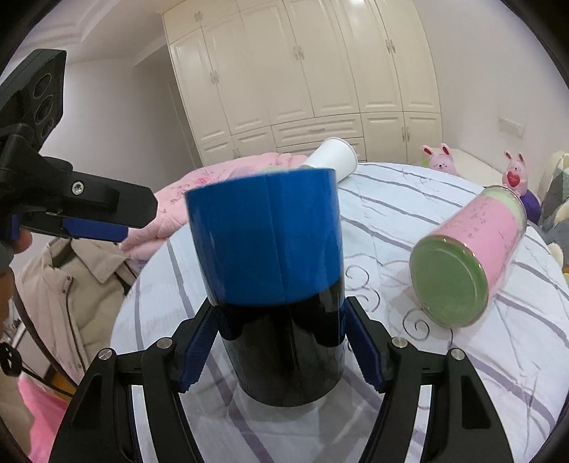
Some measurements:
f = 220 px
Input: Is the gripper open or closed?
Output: The gripper is partly closed around an object.
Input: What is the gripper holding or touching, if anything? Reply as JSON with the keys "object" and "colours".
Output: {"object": "cylinder", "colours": ["blue", "black"]}
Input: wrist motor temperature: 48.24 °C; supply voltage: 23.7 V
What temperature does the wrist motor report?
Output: 48.24 °C
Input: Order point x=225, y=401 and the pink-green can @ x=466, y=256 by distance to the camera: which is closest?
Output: The pink-green can @ x=466, y=256
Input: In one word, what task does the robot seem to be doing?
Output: Grasping
